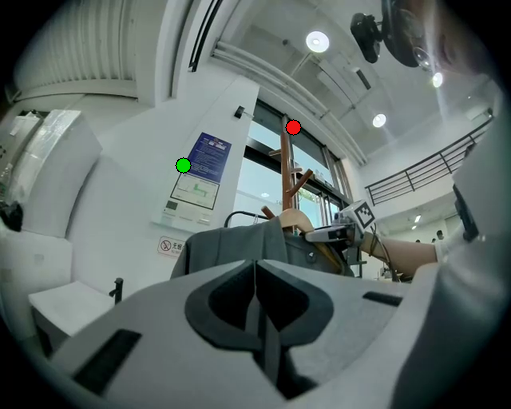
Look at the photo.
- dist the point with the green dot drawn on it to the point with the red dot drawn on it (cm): 330.1
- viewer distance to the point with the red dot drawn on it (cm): 302.3
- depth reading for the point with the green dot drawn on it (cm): 80.1
